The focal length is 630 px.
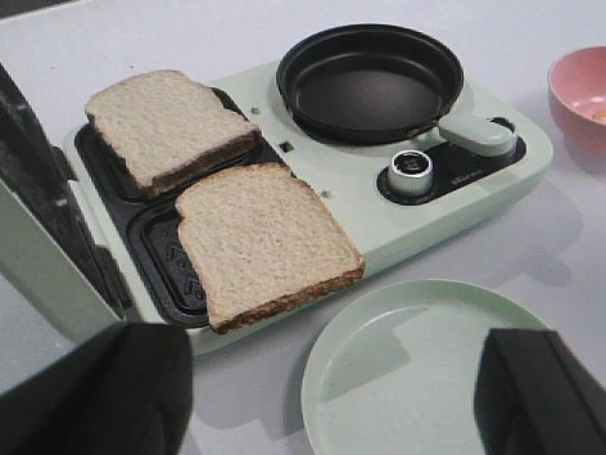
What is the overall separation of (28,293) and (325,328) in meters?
0.197

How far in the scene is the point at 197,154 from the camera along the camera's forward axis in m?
0.500

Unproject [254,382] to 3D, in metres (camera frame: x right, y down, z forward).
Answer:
(-0.034, 0.109, 0.445)

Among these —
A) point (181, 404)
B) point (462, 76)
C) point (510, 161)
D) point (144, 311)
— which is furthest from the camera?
point (462, 76)

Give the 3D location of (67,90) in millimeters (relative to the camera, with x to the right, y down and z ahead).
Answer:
(-256, -149, 708)

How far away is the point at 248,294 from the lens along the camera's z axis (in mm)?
406

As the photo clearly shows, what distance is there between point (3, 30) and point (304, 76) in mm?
436

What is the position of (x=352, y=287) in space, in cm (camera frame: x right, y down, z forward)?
(3.9, 4.7, 49.2)

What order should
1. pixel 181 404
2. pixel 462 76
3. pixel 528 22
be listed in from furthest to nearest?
1. pixel 528 22
2. pixel 462 76
3. pixel 181 404

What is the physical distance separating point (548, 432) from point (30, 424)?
65 mm

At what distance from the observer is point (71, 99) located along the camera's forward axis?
2.285 feet

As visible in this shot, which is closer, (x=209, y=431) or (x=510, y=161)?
(x=209, y=431)

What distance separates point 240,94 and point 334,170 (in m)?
0.136

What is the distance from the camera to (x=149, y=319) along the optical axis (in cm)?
41.5

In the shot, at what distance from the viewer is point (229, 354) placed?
462mm

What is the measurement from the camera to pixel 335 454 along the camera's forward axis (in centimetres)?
39.7

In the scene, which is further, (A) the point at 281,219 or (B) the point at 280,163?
(B) the point at 280,163

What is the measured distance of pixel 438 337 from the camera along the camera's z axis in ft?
1.481

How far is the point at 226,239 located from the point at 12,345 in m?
0.184

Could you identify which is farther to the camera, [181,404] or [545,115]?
[545,115]

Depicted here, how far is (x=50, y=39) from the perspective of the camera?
78.5 cm

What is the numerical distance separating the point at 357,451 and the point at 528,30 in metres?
0.560

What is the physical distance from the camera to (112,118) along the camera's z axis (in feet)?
1.770
